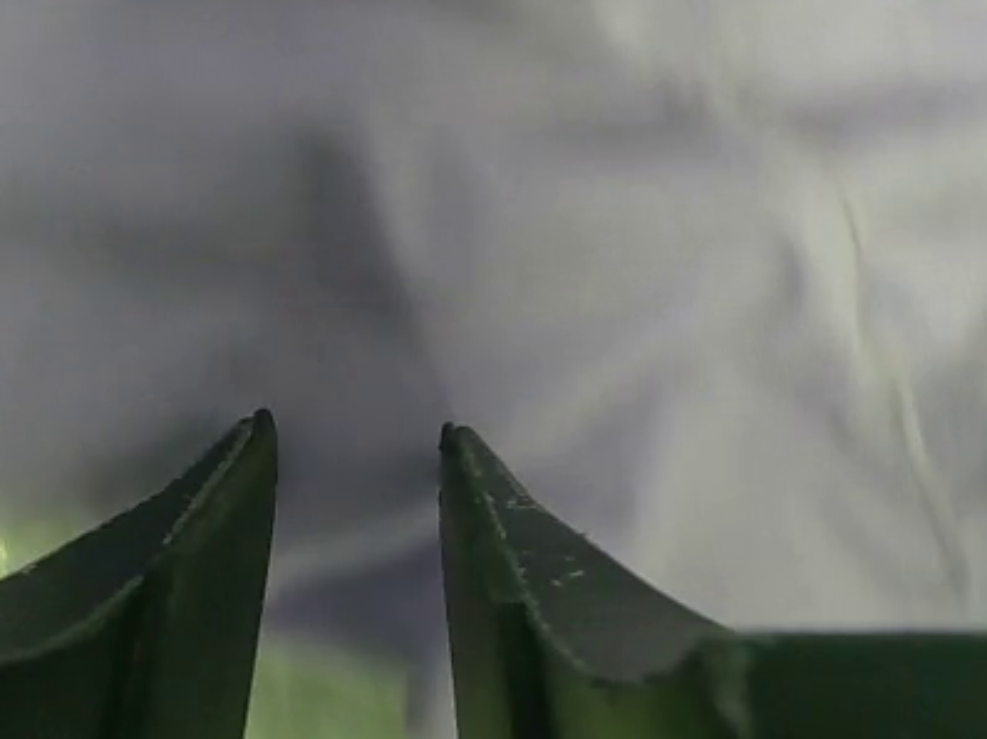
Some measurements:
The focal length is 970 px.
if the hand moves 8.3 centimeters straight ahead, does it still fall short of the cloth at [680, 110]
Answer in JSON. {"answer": false}
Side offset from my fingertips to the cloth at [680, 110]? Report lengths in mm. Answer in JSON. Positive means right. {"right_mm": 55}
